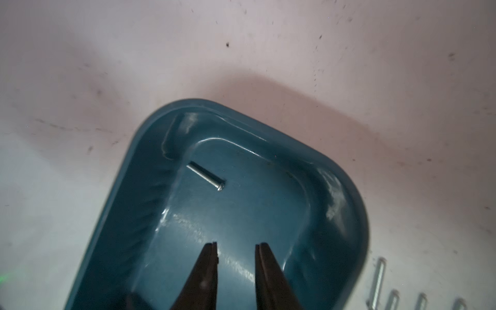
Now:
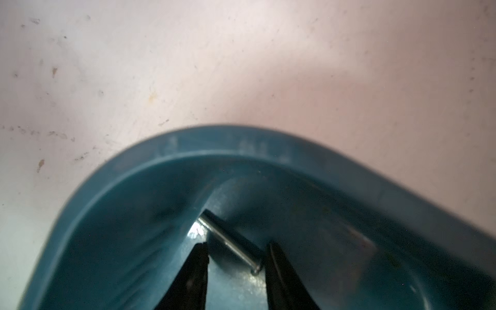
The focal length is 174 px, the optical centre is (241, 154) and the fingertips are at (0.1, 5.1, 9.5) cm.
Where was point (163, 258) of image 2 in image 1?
[167, 193]
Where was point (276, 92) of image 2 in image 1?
[225, 93]
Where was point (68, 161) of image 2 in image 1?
[108, 144]
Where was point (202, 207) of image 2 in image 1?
[188, 160]
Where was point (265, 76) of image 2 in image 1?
[219, 85]
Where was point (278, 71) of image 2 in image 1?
[225, 83]
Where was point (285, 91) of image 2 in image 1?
[229, 92]
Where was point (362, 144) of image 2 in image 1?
[269, 116]
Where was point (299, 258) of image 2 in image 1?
[241, 178]
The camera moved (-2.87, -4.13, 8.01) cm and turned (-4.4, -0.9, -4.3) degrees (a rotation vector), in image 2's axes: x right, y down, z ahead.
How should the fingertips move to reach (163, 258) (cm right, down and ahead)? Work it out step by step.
In image 1: (167, 193)
Lens distortion: small
With the camera's turn undone = (167, 193) rotated by (4.4, 0.9, 4.3) degrees = (169, 174)
Shift in y = 174 − 258 = -84 px
Pixels from centre = 174 − 154 = 20 px
Depth = (focal length × move down − pixels from centre × move ahead) ÷ shift = (174 × (-4.13) − 20 × 8.01) ÷ (-84) = (-718.62 − 160.2) ÷ (-84) = -878.82 ÷ (-84) = 10.5 cm
Right of the camera ≈ -4.7 cm
Down from the camera ≈ 5.9 cm
From the fingertips = (right, down, depth) − fingertips = (-4.7, 5.9, 10.5) − (0.1, 5.1, 9.5) = (-4.8, 0.8, 1.0) cm
Between the fingers? maybe
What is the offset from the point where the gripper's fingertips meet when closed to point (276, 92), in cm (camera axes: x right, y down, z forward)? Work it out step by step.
In image 1: (225, 93)
Lens distortion: small
With the camera's turn undone = (225, 93) rotated by (4.4, 0.9, 4.3) degrees = (233, 77)
Shift in x = 233 − 276 = -43 px
Pixels from centre = 233 − 241 = -8 px
Depth = (focal length × move right − pixels from centre × move ahead) ÷ shift = (174 × (-2.87) − (-8) × 8.01) ÷ (-43) = (-499.38 − (-64.08)) ÷ (-43) = -435.3 ÷ (-43) = 10.1 cm
Right of the camera ≈ 2.0 cm
Down from the camera ≈ -3.4 cm
From the fingertips = (right, down, depth) − fingertips = (2.0, -3.4, 10.1) − (0.1, 5.1, 9.5) = (1.9, -8.5, 0.6) cm
Between the fingers? no
